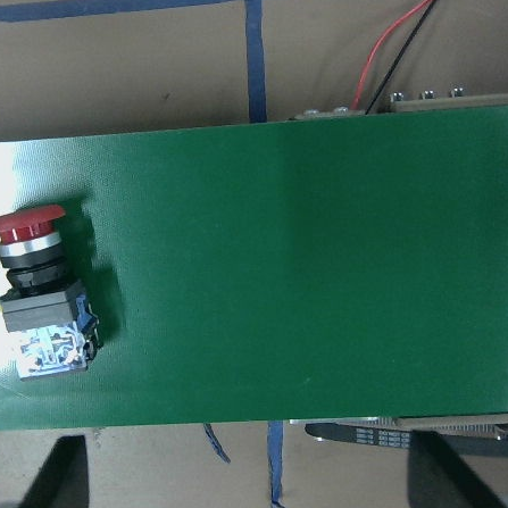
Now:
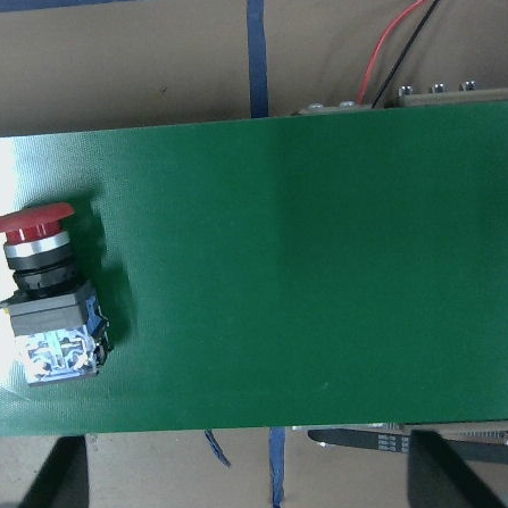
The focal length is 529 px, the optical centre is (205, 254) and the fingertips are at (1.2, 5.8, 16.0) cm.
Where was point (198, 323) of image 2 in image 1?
[187, 321]
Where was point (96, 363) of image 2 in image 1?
[85, 358]
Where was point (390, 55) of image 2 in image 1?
[383, 63]
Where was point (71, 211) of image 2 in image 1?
[62, 213]
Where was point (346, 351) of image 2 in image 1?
[341, 347]
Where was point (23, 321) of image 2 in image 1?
[15, 317]
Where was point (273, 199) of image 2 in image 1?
[270, 201]
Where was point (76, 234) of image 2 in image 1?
[68, 235]
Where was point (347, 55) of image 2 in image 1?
[341, 63]
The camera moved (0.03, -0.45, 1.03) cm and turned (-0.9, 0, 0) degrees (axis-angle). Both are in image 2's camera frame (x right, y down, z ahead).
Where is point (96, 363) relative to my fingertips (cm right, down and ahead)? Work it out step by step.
Match in image 1: (85, 358)
Lens distortion: too large to triangulate
Estimated depth ≈ 24.9 cm
Right of the camera = (x − centre x) × depth / focal length = (96 − 205) × 24.9 / 529 = -5.1 cm
Down from the camera = (y − centre y) × depth / focal length = (363 − 254) × 24.9 / 529 = 5.1 cm
Offset = (right, down, depth) − fingertips = (-5.1, 5.1, 24.9) − (1.2, 5.8, 16.0) = (-6.3, -0.7, 8.9) cm
If I closed now, would that point be between the fingertips? no
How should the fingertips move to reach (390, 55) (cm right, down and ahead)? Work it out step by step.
Match in image 1: (383, 63)
Lens distortion: small
With the camera's turn undone = (383, 63) rotated by (0.9, 0, 0) degrees = (384, 54)
Shift in x = 384 − 390 = -6 px, too small to triangulate
Estimated depth ≈ 29.9 cm
Right of the camera = (x − centre x) × depth / focal length = (390 − 205) × 29.9 / 529 = 10.5 cm
Down from the camera = (y − centre y) × depth / focal length = (55 − 254) × 29.9 / 529 = -11.2 cm
Offset = (right, down, depth) − fingertips = (10.5, -11.2, 29.9) − (1.2, 5.8, 16.0) = (9.3, -17.0, 13.9) cm
If I closed now, would that point be between the fingertips? no
